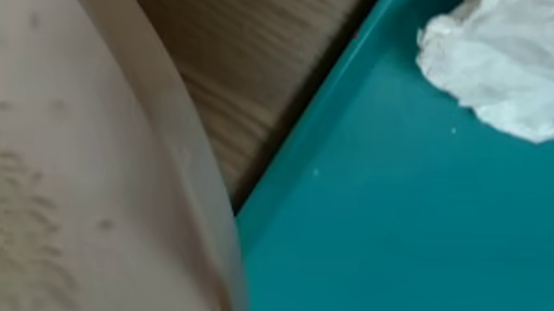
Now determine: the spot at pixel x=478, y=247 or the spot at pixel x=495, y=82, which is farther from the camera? spot at pixel x=478, y=247
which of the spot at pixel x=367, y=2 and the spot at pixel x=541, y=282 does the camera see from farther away spot at pixel x=541, y=282
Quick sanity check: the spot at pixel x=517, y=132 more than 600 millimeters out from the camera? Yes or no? no
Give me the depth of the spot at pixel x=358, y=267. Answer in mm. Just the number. 282
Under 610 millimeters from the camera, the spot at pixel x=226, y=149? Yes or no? yes
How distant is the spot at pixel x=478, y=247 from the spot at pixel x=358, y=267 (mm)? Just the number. 56
